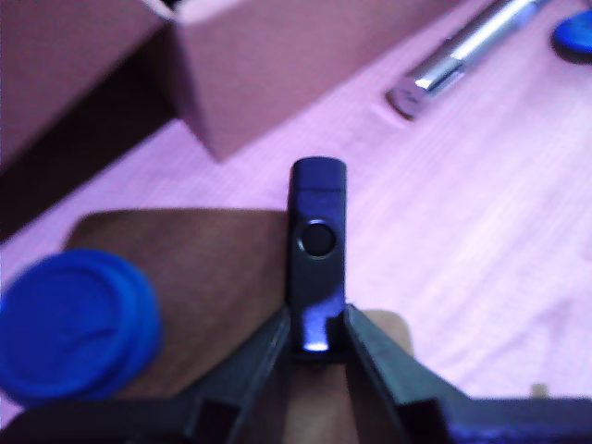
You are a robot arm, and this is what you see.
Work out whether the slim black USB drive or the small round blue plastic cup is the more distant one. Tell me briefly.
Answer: Farther: the slim black USB drive
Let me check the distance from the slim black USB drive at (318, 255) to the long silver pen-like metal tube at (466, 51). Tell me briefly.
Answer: Around 3.9 in, point to point.
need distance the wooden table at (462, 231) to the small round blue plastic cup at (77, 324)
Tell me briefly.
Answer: It's about 5.0 in.
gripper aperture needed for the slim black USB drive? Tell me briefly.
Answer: It measures about 0.7 in.
